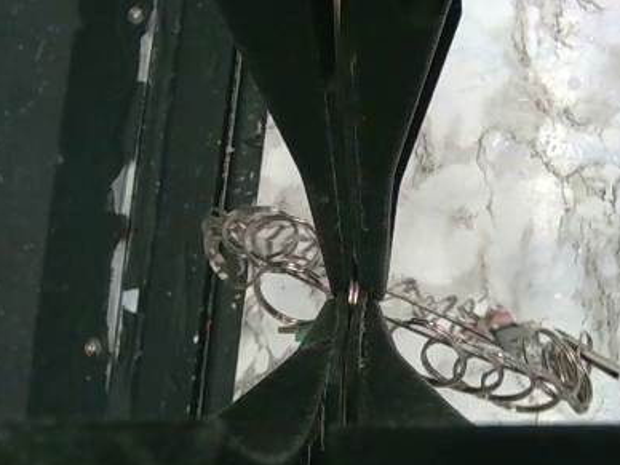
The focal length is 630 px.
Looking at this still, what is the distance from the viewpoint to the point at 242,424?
79 mm

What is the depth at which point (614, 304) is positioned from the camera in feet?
1.225

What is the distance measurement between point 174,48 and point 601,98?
297 millimetres

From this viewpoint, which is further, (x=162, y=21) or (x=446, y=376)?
(x=162, y=21)

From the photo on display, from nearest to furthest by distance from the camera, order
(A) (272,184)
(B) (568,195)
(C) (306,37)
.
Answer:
(C) (306,37) → (B) (568,195) → (A) (272,184)

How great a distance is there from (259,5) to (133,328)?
38.5 cm

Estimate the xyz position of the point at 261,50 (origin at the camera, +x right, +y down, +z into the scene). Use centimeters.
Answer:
(-0.8, -3.0, 10.6)

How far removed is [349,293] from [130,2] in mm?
399

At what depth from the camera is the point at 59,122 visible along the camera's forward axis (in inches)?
18.86

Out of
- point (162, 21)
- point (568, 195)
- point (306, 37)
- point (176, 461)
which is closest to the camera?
point (176, 461)

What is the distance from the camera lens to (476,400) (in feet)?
1.284

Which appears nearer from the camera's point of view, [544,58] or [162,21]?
[544,58]

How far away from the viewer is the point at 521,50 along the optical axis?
40.1cm

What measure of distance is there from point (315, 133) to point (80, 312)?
1.271 feet

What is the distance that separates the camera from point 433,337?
0.397 meters

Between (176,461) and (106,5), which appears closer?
(176,461)

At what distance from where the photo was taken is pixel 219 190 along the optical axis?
0.447 m

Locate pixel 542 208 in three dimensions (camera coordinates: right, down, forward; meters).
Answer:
(0.149, -0.015, 0.389)

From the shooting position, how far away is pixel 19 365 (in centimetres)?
46.9

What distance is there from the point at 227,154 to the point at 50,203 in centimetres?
13.7

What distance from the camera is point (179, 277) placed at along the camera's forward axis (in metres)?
0.448

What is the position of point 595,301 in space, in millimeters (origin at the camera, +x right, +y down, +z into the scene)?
(179, 43, 376)

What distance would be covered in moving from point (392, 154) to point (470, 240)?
11.63 inches
